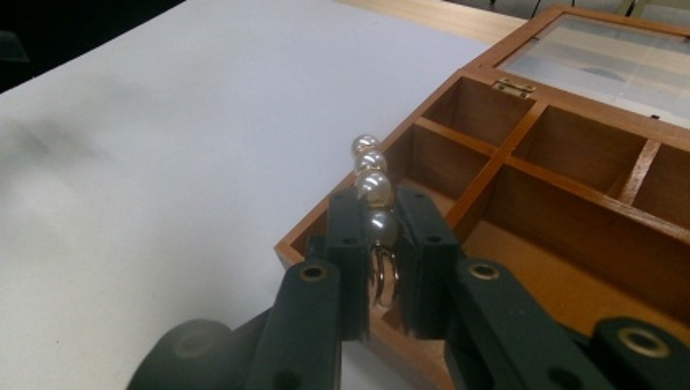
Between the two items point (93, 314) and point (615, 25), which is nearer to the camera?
point (93, 314)

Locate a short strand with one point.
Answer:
(373, 190)

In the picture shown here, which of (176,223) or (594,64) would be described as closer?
(176,223)

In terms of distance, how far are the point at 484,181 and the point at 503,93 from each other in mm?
86

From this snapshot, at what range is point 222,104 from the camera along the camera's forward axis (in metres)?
0.36

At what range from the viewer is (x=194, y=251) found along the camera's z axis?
10.13 inches

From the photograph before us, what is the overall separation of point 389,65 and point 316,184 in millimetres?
164

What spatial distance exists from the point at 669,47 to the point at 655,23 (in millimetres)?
28

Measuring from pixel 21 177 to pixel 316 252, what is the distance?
0.39 metres

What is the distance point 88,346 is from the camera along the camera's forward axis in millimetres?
224

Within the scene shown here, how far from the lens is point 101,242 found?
0.27 m

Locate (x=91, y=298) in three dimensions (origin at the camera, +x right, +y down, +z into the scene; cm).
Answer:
(-17.6, 7.2, 24.4)

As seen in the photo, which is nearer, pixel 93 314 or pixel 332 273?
pixel 332 273

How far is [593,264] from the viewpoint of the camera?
20.8cm

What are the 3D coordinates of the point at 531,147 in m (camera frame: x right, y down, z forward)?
(0.135, -0.035, 0.253)

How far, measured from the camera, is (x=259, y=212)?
270 millimetres

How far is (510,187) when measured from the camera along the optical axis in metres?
0.21

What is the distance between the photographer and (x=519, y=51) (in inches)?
11.58
